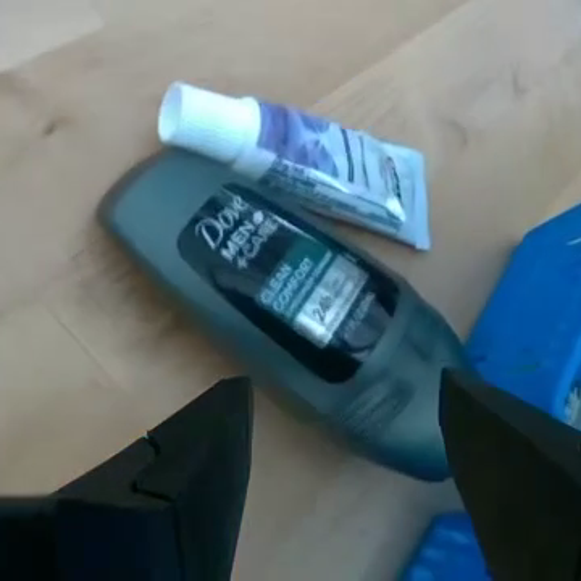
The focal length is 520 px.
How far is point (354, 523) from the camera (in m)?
0.161
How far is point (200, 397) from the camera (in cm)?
9.0
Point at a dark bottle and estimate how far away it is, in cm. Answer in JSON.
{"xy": [291, 330], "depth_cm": 11.9}
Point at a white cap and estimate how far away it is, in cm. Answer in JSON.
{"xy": [207, 121], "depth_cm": 13.0}
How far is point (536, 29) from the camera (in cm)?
24.3
